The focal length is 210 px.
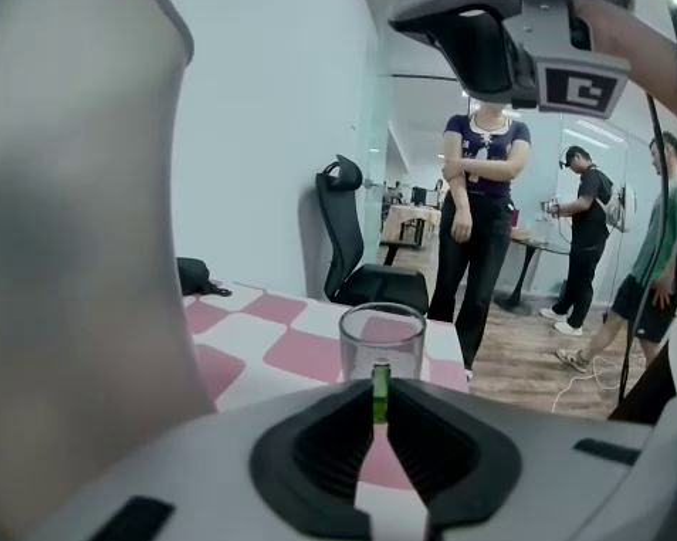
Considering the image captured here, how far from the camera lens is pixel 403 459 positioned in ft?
0.254

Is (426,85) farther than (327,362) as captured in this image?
Yes

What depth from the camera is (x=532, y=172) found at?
5.811ft

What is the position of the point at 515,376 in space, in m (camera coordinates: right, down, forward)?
(1.137, 0.715, 1.006)

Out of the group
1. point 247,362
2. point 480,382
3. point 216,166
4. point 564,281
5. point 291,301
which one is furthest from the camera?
point 564,281

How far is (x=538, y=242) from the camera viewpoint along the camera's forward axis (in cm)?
148.3

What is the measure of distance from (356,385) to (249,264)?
0.701 metres

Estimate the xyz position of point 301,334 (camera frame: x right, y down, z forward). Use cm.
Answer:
(-4.7, 7.8, 25.9)

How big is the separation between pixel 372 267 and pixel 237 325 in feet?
3.045

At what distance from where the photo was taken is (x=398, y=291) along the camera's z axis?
3.451 ft

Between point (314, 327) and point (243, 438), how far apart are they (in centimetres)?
21.8

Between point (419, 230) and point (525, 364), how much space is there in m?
2.896

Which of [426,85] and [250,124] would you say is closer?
[250,124]

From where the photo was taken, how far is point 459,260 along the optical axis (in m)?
0.997

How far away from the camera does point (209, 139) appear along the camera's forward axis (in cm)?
47.8

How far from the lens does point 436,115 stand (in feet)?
7.577

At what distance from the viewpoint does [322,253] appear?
1.261m

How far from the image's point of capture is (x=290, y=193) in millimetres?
873

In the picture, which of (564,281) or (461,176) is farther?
(564,281)

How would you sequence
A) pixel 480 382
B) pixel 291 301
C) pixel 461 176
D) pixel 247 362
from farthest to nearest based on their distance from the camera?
pixel 480 382 > pixel 461 176 > pixel 291 301 > pixel 247 362

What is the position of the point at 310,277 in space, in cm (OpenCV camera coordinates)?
(-15.3, 3.8, 115.3)

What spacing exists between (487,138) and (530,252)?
1.723 m

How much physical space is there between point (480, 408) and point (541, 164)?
10.390ft
